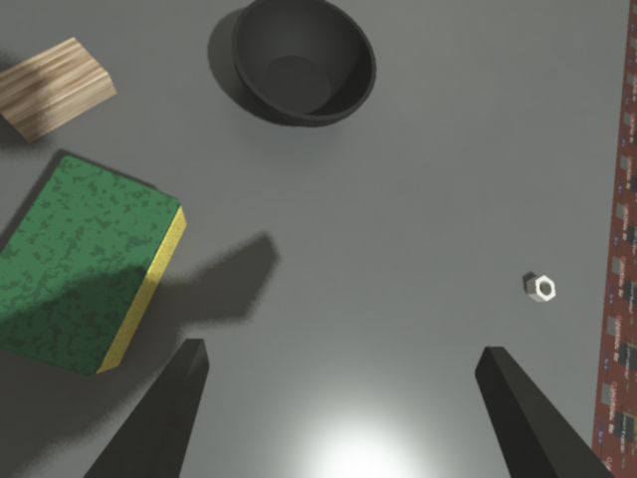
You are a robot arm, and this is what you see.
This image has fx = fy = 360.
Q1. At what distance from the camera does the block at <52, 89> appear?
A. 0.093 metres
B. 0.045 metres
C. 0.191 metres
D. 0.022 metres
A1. C

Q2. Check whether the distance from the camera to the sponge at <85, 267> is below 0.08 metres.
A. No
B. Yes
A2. A

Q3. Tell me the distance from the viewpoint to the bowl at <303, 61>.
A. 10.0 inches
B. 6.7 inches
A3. A

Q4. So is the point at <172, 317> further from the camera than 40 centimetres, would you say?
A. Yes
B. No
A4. B

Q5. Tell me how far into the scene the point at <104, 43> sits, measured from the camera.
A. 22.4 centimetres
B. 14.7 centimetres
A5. A

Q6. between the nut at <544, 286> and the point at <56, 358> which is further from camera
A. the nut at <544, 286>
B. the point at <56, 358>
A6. A

